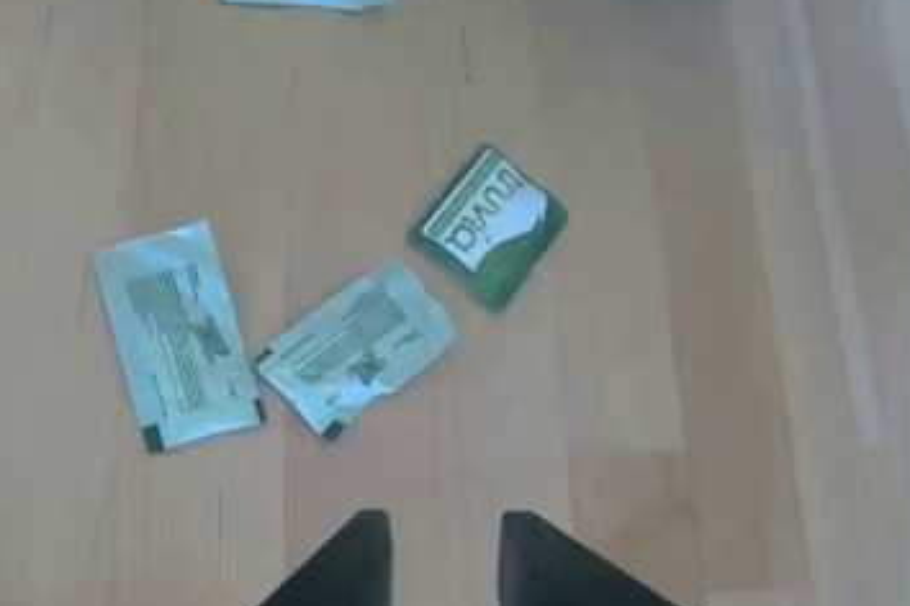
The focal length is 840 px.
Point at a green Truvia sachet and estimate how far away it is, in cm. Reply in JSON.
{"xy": [492, 224], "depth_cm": 28.0}
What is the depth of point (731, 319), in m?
0.307
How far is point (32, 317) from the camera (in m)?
0.227
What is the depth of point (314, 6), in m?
0.283
